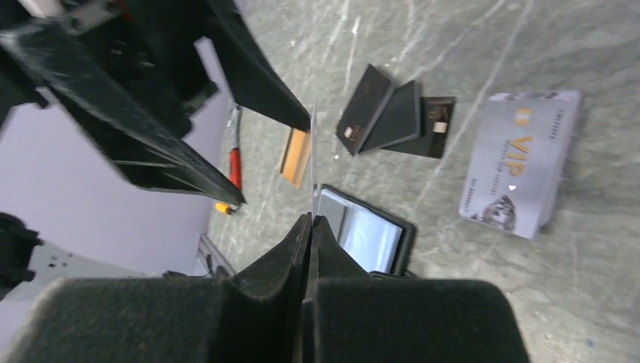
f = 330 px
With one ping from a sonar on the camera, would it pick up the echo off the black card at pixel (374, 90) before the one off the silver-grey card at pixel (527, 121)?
no
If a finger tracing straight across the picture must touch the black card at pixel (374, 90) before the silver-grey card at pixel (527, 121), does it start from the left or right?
left
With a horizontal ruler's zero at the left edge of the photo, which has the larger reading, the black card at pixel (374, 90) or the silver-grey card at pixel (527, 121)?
the silver-grey card
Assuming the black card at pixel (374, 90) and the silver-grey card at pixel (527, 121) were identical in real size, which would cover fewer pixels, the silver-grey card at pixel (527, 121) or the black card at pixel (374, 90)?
the black card
